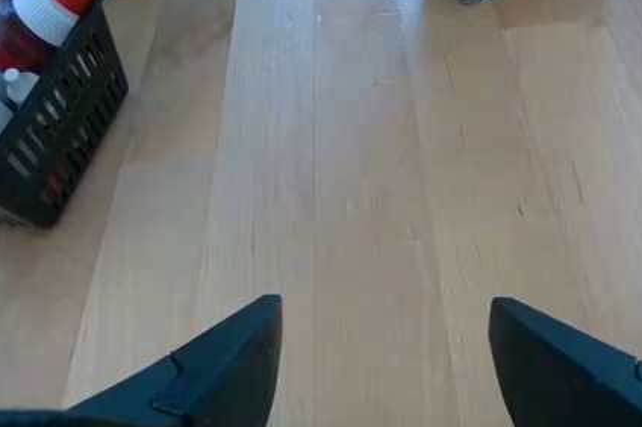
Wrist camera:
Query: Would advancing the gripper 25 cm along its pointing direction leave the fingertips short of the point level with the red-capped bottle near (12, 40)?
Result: Nope
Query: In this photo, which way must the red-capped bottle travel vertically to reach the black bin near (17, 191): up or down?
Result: Down
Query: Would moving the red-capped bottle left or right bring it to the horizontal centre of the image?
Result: Right
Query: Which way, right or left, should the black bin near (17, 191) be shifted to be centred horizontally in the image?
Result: Right
